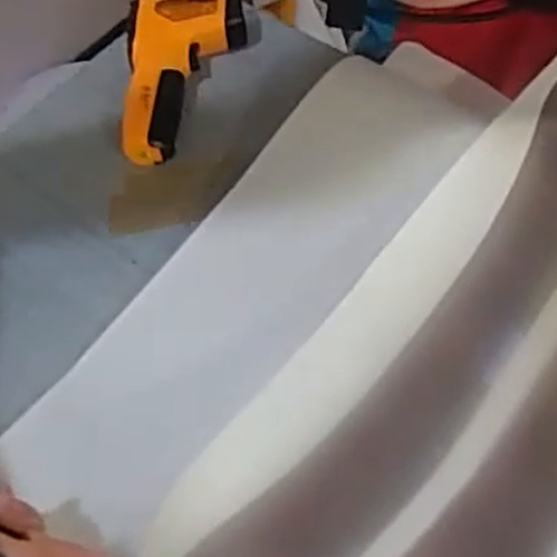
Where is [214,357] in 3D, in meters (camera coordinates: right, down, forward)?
(-0.037, 0.045, 0.522)

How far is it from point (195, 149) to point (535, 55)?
0.28 meters

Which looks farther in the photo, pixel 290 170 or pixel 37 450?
pixel 290 170

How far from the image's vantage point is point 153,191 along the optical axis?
596 mm

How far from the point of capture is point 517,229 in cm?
51.9

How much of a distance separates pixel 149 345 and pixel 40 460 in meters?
0.09

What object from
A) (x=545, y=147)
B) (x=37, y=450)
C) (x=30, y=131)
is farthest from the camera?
(x=30, y=131)

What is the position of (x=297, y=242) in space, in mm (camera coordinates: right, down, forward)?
(12, -23, 546)

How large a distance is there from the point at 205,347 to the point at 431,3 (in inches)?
11.33

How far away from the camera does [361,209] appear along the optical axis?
544mm

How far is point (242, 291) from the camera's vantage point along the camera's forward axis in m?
0.54

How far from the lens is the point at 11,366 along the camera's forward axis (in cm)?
53.1

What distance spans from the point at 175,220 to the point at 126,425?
148 mm

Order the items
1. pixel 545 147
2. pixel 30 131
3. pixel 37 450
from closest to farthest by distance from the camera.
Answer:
pixel 37 450 → pixel 545 147 → pixel 30 131

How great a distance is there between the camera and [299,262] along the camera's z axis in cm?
54.1

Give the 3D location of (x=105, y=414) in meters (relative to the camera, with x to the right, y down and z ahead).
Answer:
(-0.096, 0.074, 0.501)

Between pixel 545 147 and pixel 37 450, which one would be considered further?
pixel 545 147

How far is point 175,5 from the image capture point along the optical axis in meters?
0.64

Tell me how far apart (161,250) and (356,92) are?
166 millimetres

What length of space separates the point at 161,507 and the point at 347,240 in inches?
7.38

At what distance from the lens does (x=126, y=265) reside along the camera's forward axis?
0.56 meters

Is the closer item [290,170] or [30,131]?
[290,170]

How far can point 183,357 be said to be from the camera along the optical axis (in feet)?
1.71
